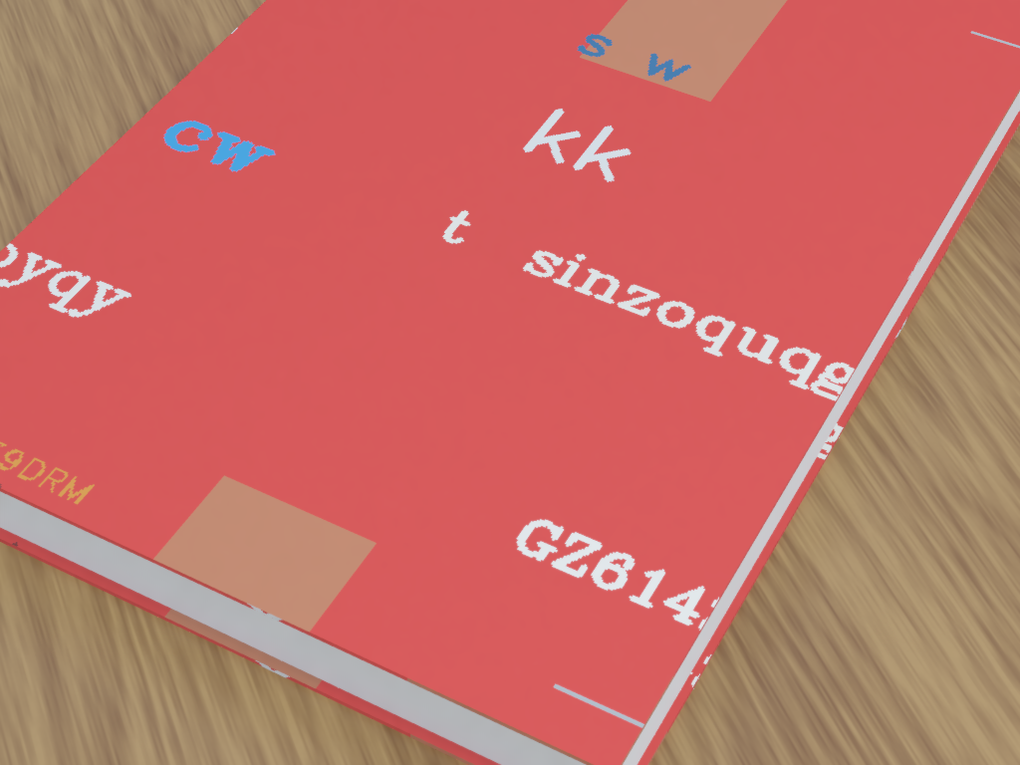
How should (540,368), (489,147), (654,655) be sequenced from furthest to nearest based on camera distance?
(489,147)
(540,368)
(654,655)

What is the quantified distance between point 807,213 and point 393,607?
0.120 m

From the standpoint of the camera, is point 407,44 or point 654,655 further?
point 407,44

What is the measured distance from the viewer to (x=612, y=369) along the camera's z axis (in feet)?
1.156

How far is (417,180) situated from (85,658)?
0.115 m

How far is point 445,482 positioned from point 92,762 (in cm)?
7.3

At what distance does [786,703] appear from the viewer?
324 mm

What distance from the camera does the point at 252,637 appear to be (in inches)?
12.89

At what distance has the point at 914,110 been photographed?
0.402 m

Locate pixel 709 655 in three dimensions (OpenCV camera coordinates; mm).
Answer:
(33, 45, 329)

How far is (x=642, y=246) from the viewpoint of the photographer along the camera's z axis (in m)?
0.374

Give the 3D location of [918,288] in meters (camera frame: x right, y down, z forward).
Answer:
(0.080, -0.018, 0.389)

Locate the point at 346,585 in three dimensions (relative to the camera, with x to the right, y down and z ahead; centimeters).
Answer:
(-2.6, 3.2, 31.9)

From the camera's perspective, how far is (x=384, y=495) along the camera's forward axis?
0.332m

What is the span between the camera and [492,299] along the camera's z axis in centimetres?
36.4

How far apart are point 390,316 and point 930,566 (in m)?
0.105

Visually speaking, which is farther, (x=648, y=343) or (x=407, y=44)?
(x=407, y=44)

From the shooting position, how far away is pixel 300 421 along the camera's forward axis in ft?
1.126

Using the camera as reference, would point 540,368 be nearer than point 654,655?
No

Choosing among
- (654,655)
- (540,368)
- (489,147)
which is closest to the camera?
(654,655)

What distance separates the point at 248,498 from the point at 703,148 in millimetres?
122

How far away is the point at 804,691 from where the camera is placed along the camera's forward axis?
326mm

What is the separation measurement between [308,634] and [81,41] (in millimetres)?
185
